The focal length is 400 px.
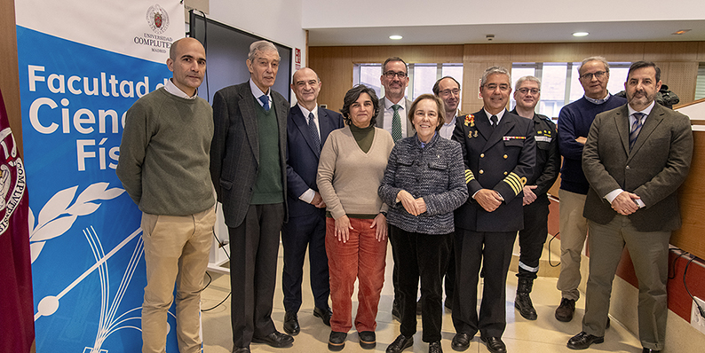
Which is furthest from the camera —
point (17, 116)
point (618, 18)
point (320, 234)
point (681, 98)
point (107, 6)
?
point (681, 98)

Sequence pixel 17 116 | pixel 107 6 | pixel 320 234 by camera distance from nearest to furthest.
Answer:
pixel 17 116 → pixel 107 6 → pixel 320 234

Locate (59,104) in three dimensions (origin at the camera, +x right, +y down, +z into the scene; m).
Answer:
(-1.27, -0.31, 1.72)

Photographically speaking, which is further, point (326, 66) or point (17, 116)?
point (326, 66)

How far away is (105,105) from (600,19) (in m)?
5.99

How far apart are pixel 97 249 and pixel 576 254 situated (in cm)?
315

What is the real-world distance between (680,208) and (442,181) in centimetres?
151

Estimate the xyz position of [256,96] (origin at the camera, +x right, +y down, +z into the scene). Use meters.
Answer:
(-0.57, -0.47, 2.34)

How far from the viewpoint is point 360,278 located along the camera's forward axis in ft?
8.16

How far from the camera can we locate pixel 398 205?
2268mm

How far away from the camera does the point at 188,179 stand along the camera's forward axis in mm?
1928

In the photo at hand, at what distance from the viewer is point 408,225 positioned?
2.23 meters

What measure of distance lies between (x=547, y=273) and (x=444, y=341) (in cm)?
183

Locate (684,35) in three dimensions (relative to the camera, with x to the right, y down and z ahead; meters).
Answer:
(5.15, -2.20, 6.16)

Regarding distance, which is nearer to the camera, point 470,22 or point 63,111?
point 63,111

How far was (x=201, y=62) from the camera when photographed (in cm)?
198

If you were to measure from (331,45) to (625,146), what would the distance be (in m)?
6.25

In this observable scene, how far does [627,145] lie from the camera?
2.38 meters

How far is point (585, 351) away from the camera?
2.58m

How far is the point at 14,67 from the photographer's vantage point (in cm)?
157

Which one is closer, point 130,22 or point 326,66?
point 130,22

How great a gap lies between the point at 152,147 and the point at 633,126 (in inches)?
107

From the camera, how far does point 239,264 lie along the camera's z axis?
7.75ft
